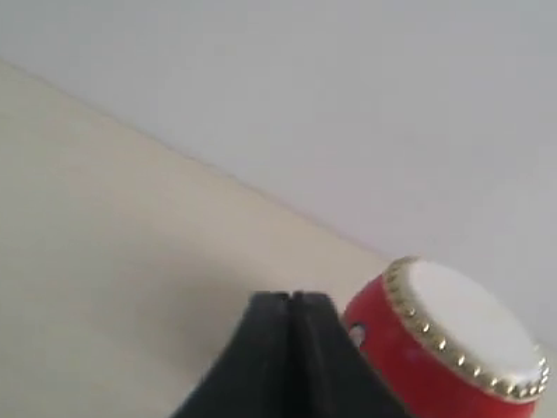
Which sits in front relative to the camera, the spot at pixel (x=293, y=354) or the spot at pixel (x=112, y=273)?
the spot at pixel (x=293, y=354)
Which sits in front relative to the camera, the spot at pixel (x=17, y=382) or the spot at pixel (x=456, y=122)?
the spot at pixel (x=17, y=382)
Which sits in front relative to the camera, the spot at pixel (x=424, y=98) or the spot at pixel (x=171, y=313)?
the spot at pixel (x=171, y=313)
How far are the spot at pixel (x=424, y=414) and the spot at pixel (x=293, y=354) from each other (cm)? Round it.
roughly 36 centimeters
